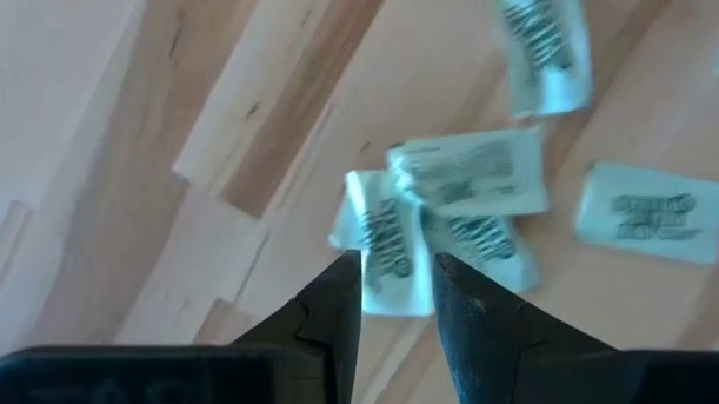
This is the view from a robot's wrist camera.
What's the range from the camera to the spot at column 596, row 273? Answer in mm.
164 millimeters.
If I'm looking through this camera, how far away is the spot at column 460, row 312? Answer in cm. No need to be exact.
8 centimeters.
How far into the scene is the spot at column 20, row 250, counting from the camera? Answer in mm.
173 millimeters.
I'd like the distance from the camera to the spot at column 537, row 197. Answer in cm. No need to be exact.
16 centimeters.
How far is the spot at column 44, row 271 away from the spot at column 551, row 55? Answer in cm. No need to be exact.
24 centimeters.
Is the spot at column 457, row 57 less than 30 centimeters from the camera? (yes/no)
Yes.
